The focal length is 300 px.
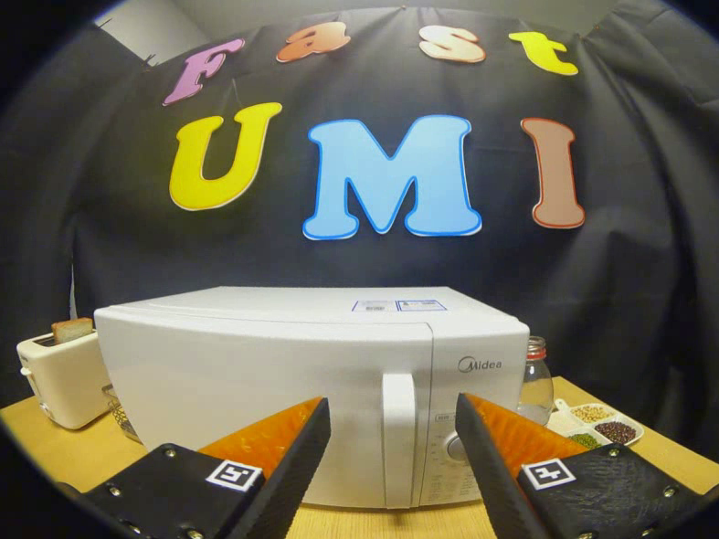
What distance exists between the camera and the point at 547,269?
51.4 cm

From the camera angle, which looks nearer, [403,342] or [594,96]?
[403,342]

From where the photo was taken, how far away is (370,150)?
561 mm

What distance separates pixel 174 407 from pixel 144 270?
575 millimetres

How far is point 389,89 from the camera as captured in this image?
0.57 m

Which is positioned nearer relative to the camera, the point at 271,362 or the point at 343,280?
the point at 271,362

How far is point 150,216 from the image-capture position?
0.62 metres

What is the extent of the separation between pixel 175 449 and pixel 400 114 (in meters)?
0.68

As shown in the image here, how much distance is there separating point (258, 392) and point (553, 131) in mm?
772

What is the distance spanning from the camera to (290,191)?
0.58 meters

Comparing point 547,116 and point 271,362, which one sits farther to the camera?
point 547,116

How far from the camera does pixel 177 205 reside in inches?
23.96

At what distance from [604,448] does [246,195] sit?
673mm

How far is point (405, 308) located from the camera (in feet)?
0.88

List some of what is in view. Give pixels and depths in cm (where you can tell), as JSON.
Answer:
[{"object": "toaster", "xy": [62, 380]}, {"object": "glass jar", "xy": [534, 380]}, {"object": "microwave", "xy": [277, 388], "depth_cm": 19.2}, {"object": "vertical door handle", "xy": [400, 438], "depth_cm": 16.8}]

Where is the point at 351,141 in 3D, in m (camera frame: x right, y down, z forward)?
(-0.024, -0.304, 0.568)

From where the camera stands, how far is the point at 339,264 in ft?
1.85

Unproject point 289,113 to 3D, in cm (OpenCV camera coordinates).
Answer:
(-17.5, -41.5, 59.8)
